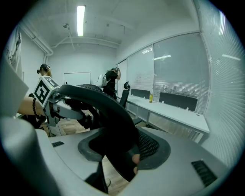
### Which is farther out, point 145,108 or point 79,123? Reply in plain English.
That's point 79,123.

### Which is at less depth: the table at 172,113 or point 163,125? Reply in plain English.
the table at 172,113

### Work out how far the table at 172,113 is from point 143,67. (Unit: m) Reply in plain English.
About 1.48 metres, straight-line.

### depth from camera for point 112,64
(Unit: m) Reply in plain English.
That's 3.02 metres.

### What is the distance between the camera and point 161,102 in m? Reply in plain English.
Close to 1.25 metres.

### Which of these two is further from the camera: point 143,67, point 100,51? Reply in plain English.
That's point 100,51.

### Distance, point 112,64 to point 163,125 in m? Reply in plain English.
About 3.62 metres apart.

